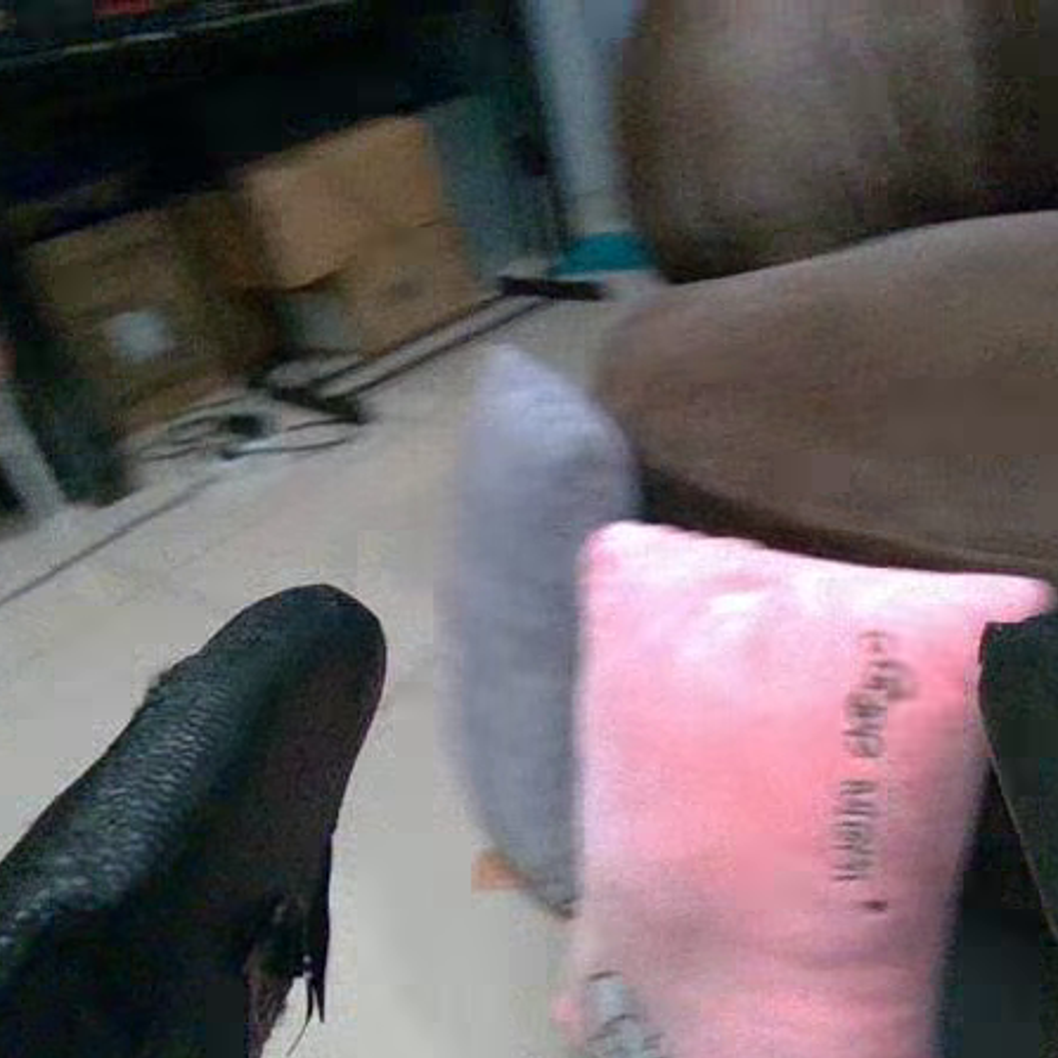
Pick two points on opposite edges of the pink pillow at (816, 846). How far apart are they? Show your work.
Real size: about 22.0 cm
Edges: (579, 813), (959, 866)
Size in the image = sqrt((959 - 579)^2 + (866 - 813)^2) = 384 px
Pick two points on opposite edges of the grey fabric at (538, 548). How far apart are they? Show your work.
Real size: about 36.5 cm
Edges: (492, 837), (566, 379)
Size in the image = sqrt((566 - 492)^2 + (837 - 379)^2) = 464 px
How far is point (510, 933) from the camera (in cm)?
77.0
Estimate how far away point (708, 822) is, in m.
0.511
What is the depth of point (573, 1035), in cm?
67.3
